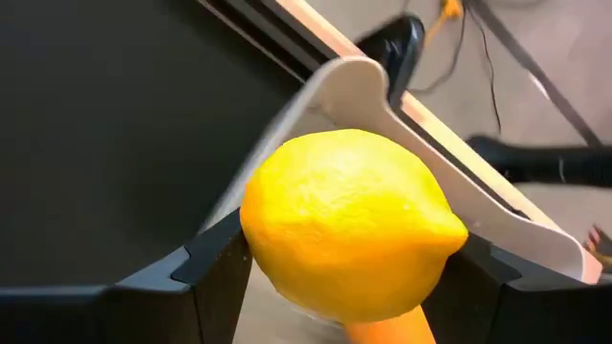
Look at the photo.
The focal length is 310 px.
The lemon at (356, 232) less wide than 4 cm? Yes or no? No
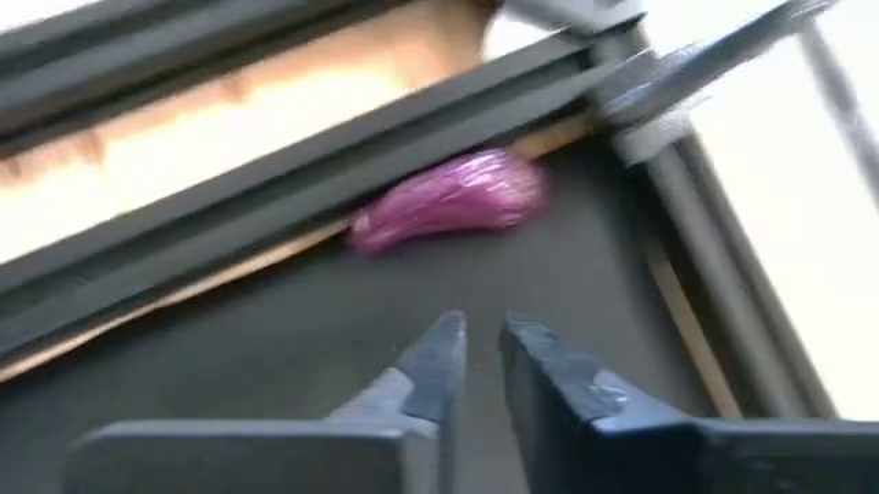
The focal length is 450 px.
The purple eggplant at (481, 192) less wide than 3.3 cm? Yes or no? Yes
